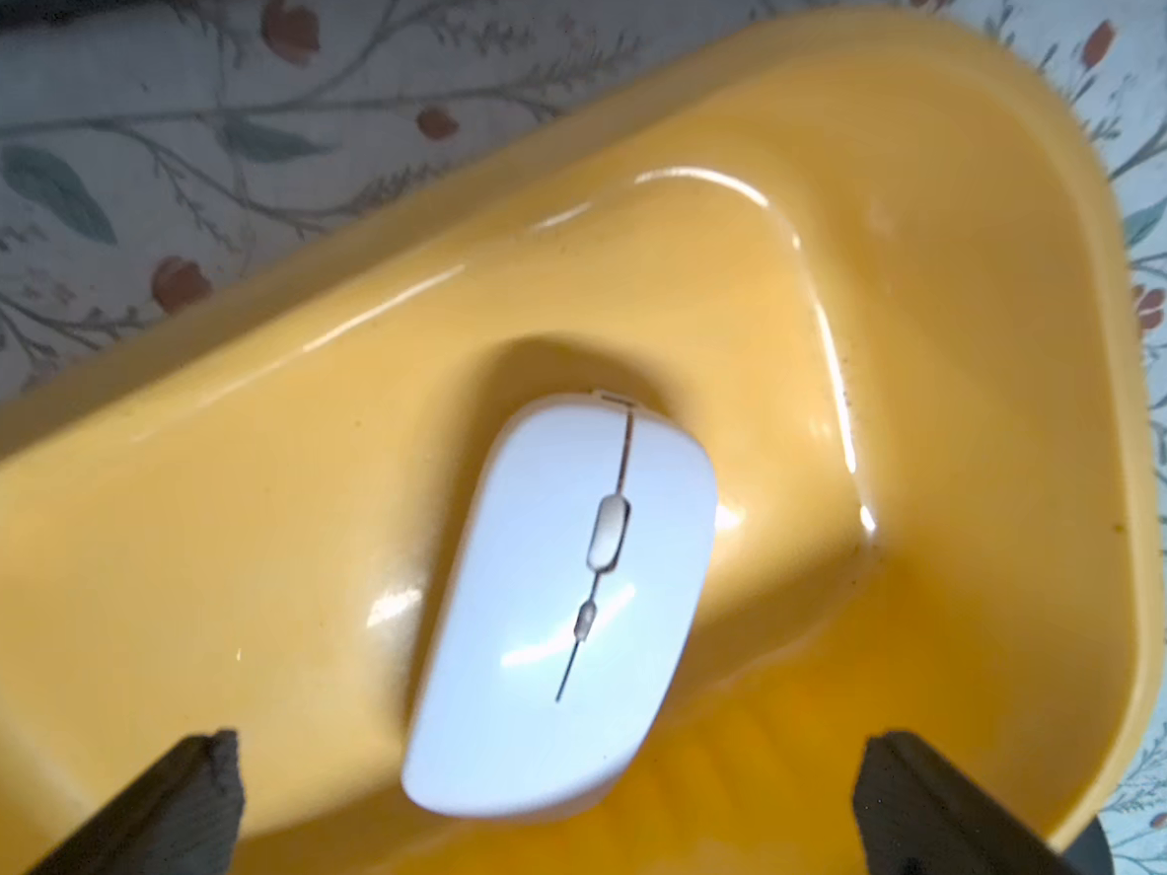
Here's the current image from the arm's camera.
(1) Jaw opening for the white mouse seen at column 582, row 561? Tell me briefly.
Solution: Around 5.4 centimeters across.
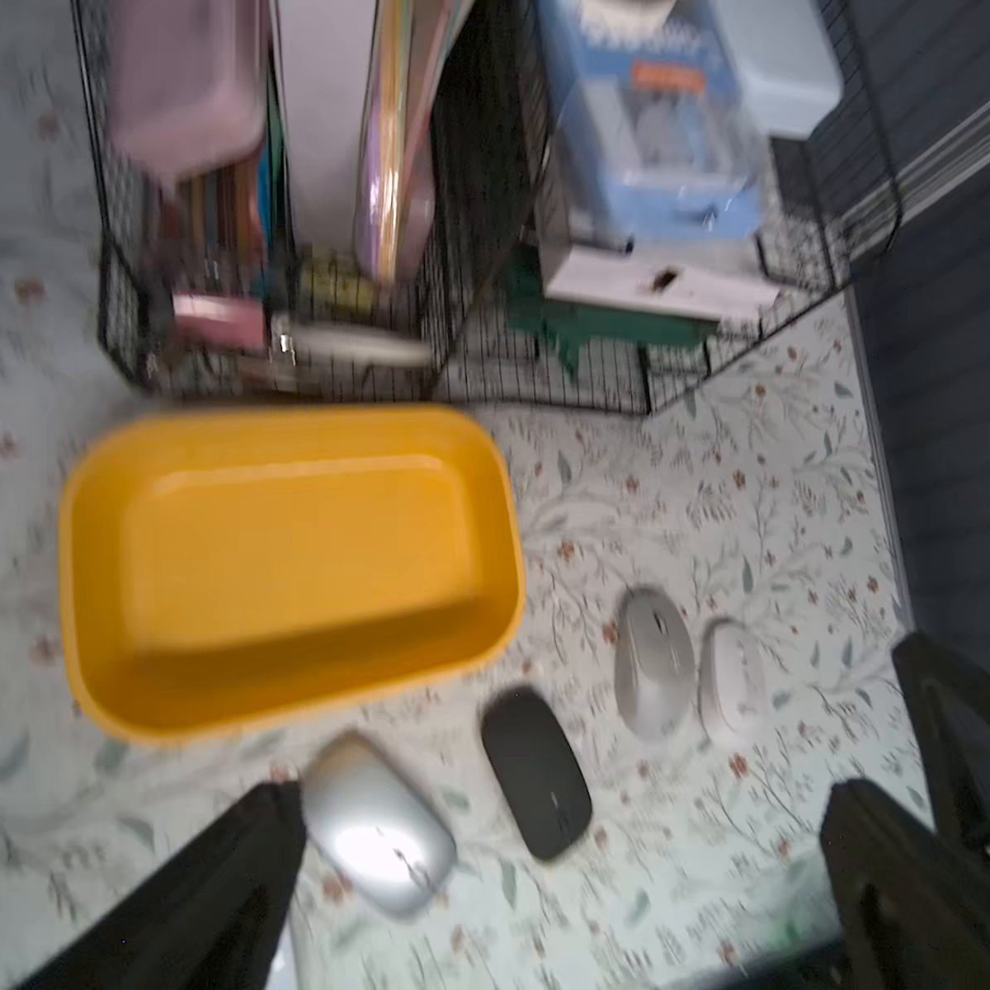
(2) Jaw opening for the matte black mouse? Tell me briefly.
Solution: Around 5.7 centimeters across.
